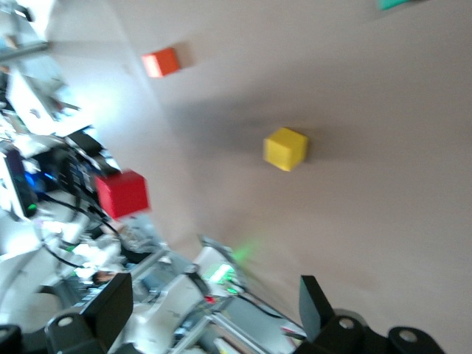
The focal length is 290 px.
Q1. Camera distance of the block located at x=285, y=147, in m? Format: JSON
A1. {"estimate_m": 0.462}

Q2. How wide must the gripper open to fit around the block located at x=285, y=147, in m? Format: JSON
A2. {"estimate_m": 0.076}

